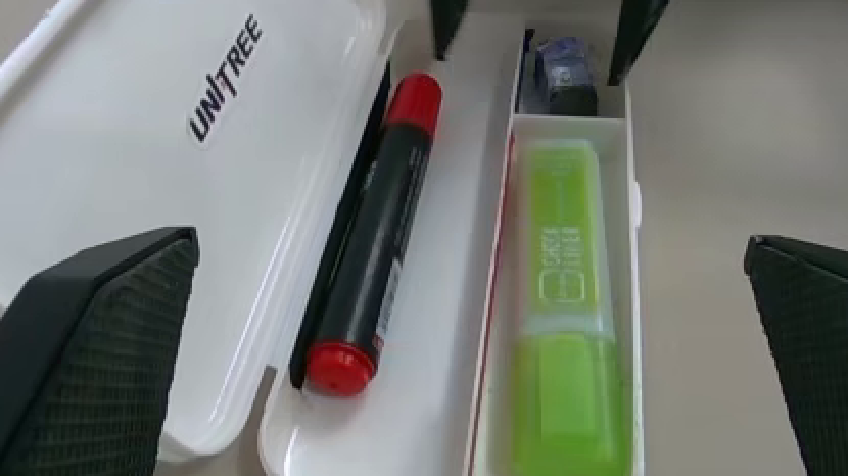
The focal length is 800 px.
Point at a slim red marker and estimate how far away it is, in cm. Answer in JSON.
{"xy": [374, 233], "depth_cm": 22.5}
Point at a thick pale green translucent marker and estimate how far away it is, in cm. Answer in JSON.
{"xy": [562, 325], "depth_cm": 20.7}
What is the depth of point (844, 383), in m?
0.080
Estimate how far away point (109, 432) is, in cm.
7.4
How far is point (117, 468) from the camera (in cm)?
7.5
